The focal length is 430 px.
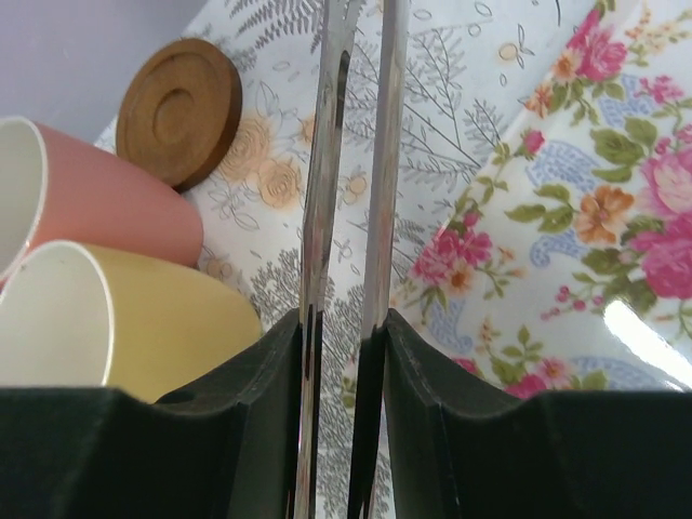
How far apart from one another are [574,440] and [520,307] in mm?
162

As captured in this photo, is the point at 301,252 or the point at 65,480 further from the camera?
the point at 301,252

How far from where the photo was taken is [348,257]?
0.226 m

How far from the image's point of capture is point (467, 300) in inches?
7.62

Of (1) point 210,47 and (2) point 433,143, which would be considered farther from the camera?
(1) point 210,47

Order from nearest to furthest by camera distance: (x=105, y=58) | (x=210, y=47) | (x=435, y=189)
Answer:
(x=435, y=189)
(x=210, y=47)
(x=105, y=58)

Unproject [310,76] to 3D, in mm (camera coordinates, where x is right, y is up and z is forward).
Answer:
(-21, 113, 254)

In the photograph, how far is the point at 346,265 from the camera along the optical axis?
0.226 m

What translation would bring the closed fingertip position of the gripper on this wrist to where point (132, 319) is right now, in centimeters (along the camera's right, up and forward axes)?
(-7.7, -0.1, 0.6)

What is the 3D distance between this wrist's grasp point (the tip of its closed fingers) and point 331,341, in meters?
0.077

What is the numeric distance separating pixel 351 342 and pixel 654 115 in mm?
165

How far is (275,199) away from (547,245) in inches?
5.91

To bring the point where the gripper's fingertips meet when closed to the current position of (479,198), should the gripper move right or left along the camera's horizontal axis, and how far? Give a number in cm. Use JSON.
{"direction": "right", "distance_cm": 6.2}

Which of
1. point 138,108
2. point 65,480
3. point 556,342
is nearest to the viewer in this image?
point 65,480

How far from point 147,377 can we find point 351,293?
10.3 centimetres

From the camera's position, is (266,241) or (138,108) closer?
(266,241)

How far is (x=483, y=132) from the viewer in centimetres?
20.3

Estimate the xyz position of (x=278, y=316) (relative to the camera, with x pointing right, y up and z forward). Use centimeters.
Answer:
(-3.8, -2.9, 24.0)

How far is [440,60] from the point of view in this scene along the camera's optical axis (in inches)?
8.61

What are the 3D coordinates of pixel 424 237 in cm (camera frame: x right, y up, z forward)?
(3.8, 1.3, 20.8)

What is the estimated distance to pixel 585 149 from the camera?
7.09 inches

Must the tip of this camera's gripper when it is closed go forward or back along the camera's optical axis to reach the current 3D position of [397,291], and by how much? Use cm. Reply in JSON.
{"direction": "forward", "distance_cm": 6.0}

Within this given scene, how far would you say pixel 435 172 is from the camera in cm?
21.0

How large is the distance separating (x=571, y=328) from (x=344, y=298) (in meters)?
0.107

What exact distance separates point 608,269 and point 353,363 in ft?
0.401

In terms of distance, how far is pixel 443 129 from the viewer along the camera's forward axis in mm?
212

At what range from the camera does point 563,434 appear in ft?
0.105
